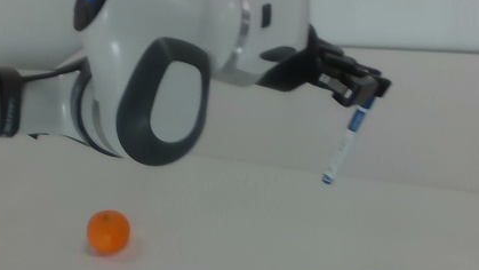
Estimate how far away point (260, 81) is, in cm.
68.6
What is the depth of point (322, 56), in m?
0.71
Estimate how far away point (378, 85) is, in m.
0.75
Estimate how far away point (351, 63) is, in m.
0.72
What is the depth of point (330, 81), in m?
0.70
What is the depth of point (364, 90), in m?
0.71
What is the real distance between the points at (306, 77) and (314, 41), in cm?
3.5
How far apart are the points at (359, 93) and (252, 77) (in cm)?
11.9
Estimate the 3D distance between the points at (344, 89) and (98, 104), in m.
0.25
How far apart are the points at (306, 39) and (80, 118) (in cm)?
23.2
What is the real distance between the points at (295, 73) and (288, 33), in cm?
8.5
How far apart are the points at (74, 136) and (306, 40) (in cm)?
24.7
